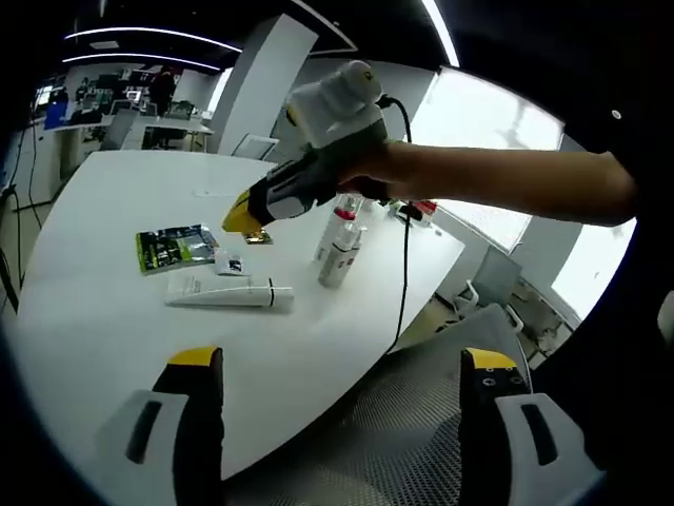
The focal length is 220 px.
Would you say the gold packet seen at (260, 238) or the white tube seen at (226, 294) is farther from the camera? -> gold packet
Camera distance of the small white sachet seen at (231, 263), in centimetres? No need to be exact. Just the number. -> 36
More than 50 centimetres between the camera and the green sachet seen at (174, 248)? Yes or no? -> No
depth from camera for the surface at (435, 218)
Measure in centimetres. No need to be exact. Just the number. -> 239
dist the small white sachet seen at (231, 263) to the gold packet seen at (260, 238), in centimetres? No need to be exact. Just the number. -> 12
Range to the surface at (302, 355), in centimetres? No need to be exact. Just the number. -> 26
